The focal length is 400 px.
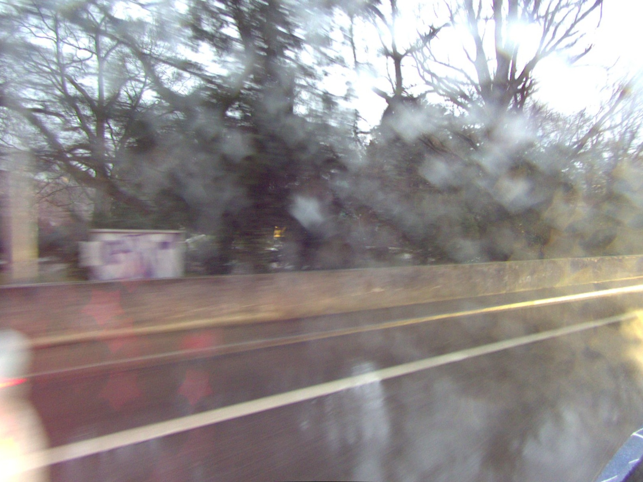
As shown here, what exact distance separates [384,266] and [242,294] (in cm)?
435

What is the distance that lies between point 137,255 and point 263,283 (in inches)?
84.1

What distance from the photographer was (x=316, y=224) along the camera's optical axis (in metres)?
9.05

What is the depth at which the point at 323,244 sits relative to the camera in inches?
348

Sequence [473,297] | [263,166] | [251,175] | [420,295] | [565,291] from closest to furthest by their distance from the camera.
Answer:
[263,166] < [251,175] < [420,295] < [473,297] < [565,291]

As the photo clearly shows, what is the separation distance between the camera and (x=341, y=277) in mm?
7645

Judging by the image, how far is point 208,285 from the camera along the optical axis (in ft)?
20.7

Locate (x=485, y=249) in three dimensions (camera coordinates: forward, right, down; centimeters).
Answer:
(1292, 534, 26)

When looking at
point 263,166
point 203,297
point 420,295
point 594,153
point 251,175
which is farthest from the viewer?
point 594,153

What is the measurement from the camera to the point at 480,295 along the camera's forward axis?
990 centimetres

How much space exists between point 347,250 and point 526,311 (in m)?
5.51

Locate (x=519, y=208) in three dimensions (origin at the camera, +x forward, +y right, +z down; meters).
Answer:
(12.20, 6.11, -0.97)

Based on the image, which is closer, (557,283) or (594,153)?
(557,283)

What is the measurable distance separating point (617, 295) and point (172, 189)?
48.2 ft

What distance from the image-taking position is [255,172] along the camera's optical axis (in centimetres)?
759

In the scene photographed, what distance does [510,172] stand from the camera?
12823mm

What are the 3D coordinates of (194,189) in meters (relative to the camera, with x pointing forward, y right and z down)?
(7.63, -2.42, -0.94)

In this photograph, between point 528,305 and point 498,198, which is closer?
point 528,305

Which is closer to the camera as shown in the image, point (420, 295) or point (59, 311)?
point (59, 311)

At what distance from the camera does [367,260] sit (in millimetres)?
10264

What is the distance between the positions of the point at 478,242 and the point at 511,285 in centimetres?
144

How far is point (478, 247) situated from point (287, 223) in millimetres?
6025

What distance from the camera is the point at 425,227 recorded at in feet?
34.9
